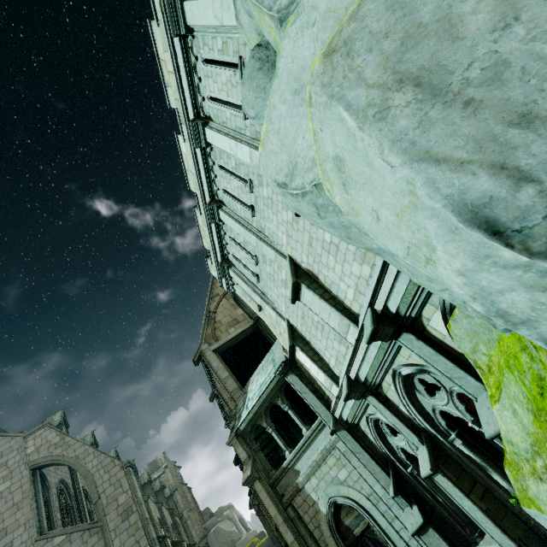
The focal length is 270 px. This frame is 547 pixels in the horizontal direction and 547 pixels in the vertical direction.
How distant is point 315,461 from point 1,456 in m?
20.9

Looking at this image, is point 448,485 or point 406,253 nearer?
point 406,253

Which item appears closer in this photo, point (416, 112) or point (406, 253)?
point (416, 112)

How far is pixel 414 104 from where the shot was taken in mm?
1521

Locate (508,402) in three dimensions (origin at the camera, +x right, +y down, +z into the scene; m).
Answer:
(3.03, 1.67, 3.53)

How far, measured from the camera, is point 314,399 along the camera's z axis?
11109 millimetres

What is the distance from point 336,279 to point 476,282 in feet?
19.5

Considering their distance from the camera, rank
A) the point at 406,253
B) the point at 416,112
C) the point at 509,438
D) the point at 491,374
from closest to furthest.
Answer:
the point at 416,112 → the point at 406,253 → the point at 509,438 → the point at 491,374

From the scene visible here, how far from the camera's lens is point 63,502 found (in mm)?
19578

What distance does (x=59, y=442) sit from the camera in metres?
18.2

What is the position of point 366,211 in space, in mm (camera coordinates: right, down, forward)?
(718, -480, 2117)

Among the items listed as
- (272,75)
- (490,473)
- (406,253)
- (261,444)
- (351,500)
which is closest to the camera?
(406,253)

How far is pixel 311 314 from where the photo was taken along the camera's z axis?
9.40 meters

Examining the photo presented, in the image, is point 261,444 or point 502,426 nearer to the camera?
point 502,426

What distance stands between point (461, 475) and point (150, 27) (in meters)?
16.2

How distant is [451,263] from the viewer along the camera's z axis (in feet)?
4.91

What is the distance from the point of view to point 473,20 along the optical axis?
4.60 feet

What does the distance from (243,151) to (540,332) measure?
8.28 metres

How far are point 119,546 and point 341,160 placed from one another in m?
21.6

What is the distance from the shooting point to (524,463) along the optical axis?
3398 millimetres

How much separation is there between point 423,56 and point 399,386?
25.1 feet

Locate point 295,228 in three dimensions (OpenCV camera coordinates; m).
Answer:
(0.64, -1.32, 8.06)

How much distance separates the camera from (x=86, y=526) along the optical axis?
15.1 metres
